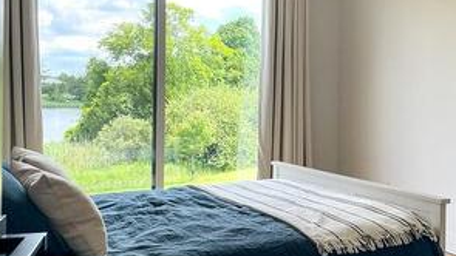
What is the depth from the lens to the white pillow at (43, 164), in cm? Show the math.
Edges: (11, 154), (68, 174)
True size across the line of sight ≈ 23.3 cm
Apparent size = √((68 − 11)² + (174 − 154)²) = 60 px
Focal length ≈ 600 px
Distance from the camera = focal length × true size / apparent size = 600 × 23.3 / 60 = 233.0 cm
